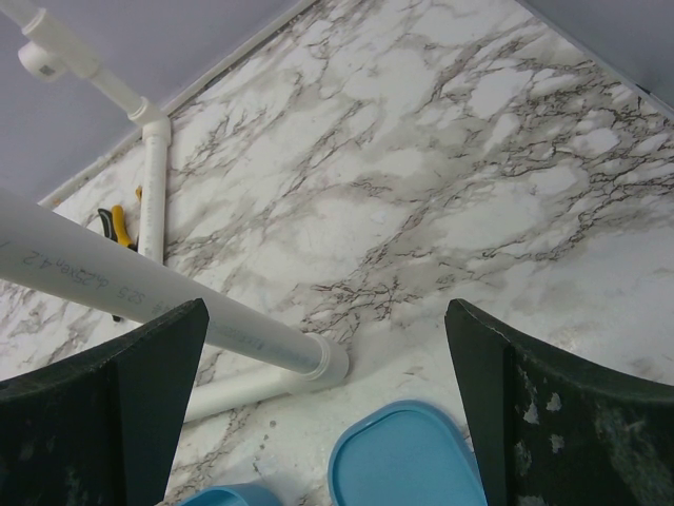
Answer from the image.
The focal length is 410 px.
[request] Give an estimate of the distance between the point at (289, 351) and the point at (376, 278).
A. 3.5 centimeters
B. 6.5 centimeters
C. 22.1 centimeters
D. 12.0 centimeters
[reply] D
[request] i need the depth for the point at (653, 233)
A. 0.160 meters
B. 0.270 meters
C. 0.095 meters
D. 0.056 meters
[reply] B
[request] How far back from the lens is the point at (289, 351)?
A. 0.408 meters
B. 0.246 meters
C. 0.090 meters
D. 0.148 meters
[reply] B
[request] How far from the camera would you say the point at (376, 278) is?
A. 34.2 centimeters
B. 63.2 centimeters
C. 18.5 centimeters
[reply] A
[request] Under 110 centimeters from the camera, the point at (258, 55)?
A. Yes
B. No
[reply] A
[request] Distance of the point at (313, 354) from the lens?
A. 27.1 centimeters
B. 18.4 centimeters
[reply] A
